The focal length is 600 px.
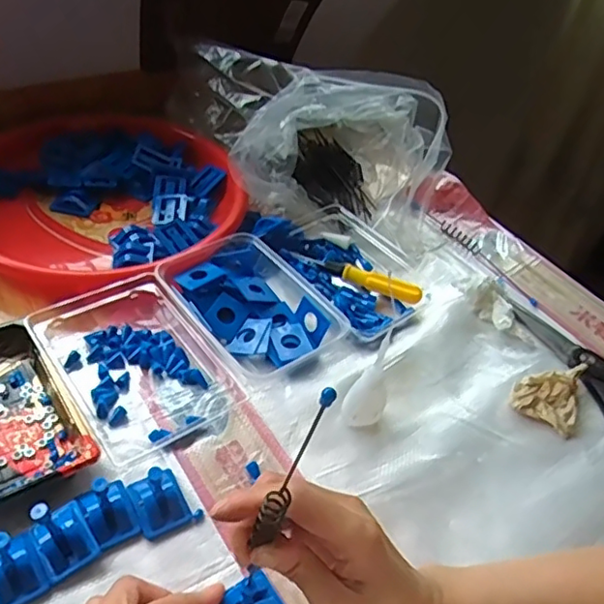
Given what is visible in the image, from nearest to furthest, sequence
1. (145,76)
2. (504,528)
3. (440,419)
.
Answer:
1. (504,528)
2. (440,419)
3. (145,76)

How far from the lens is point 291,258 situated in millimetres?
624

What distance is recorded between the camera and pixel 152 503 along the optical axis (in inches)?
16.31

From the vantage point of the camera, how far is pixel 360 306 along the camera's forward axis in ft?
1.96

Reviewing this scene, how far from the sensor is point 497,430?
511 mm

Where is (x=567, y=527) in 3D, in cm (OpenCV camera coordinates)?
(20.1, 17.0, 45.4)

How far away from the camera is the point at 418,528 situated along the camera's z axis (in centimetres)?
43.7

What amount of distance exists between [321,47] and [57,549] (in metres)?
0.96

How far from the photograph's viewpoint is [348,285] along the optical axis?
63.6cm

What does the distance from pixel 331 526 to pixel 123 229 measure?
1.418 feet

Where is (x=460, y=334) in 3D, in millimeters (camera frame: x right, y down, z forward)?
(156, 32, 594)

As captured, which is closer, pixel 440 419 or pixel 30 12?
pixel 440 419

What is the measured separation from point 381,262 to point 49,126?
43.6cm

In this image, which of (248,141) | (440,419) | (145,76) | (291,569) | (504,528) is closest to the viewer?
(291,569)

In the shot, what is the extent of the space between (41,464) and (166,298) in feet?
0.57

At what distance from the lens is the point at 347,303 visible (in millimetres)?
599

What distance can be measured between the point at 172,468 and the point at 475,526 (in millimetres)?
230

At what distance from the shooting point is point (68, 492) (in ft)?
1.39

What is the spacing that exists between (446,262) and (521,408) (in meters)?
0.21

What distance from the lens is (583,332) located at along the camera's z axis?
2.026 feet

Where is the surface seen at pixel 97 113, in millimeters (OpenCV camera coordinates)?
(-256, -236, 753)

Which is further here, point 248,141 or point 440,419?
point 248,141

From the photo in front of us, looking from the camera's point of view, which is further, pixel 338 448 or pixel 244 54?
pixel 244 54
